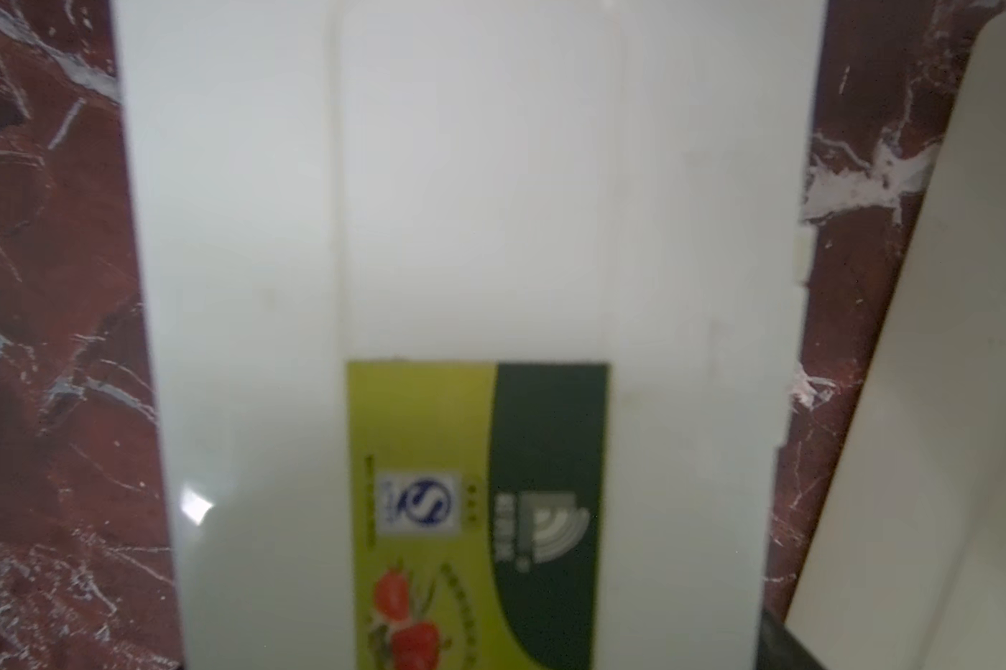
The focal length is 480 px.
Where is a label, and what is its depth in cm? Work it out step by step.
Location: (478, 444)
Edges: (355, 560), (596, 560)
Span in the image = 596 − 355 = 241 px
Physical span ≈ 2.9 cm
Distance from the camera = focal length × physical span ÷ span in the image = 480 × 2.9 ÷ 241 = 5.8 cm
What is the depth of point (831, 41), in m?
0.157
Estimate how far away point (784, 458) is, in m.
0.184
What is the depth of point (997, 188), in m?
0.136
